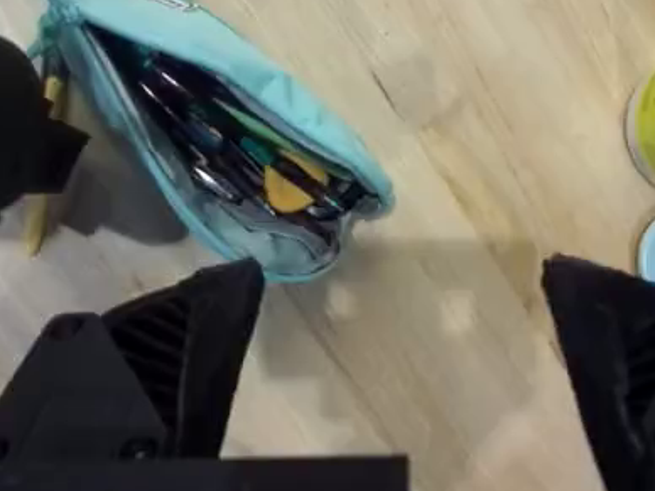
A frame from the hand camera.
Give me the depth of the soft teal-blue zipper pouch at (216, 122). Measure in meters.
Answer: 0.389 m
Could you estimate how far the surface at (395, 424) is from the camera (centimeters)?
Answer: 43.9 cm
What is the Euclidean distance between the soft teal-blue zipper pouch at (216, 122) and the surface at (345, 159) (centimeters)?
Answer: 9.9 cm
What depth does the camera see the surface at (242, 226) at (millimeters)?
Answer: 374 mm
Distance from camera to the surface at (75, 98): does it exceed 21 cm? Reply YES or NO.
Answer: YES
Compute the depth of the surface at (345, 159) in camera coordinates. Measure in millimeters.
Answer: 334 mm
